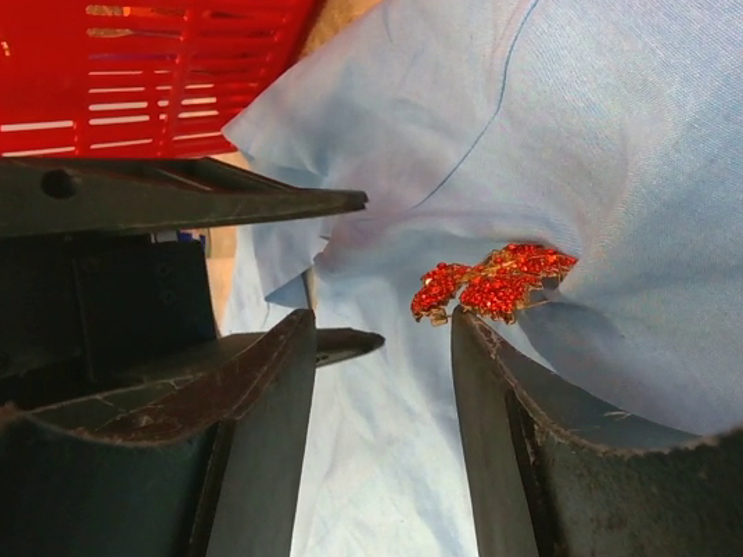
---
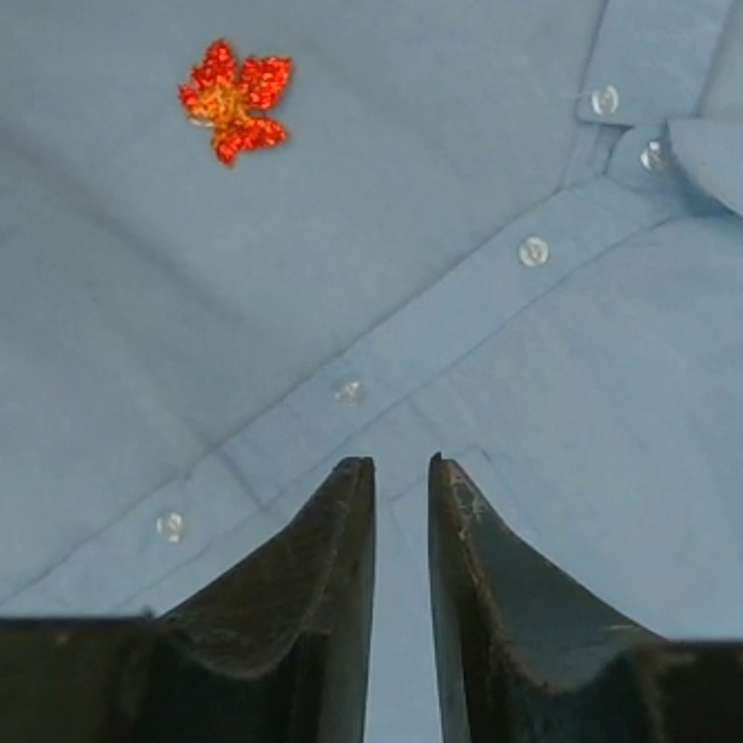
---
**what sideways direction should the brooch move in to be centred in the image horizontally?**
right

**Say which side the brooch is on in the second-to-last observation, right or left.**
right

